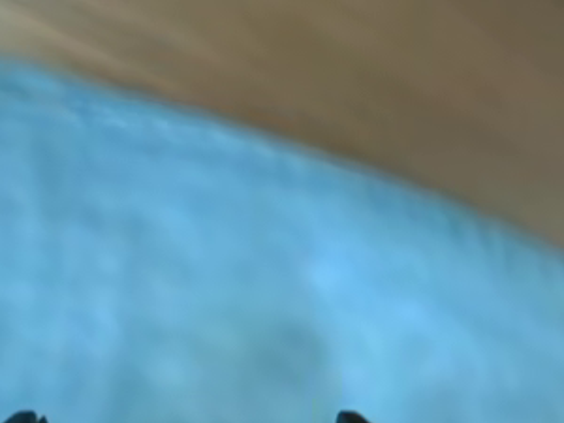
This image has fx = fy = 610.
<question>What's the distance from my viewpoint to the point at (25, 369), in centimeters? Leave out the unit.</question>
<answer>26.1</answer>
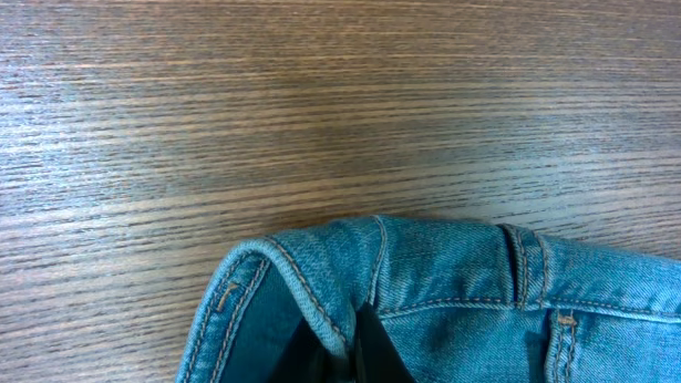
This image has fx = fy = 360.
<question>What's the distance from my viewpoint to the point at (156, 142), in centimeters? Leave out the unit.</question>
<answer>9.3</answer>
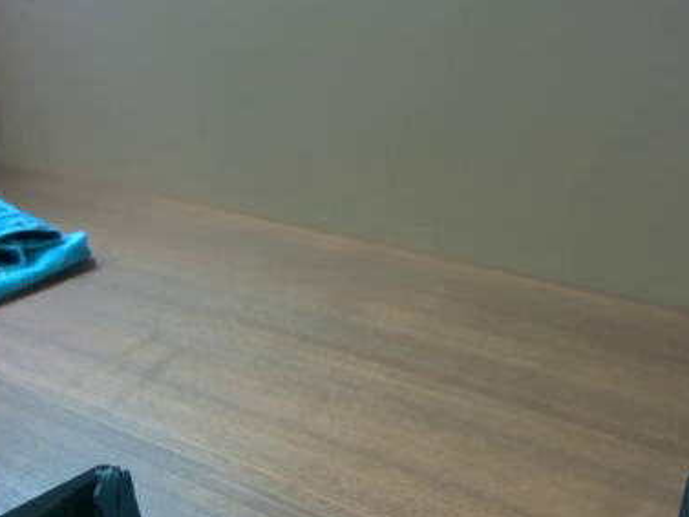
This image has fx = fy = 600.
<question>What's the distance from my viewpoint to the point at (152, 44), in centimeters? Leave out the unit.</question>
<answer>76.7</answer>
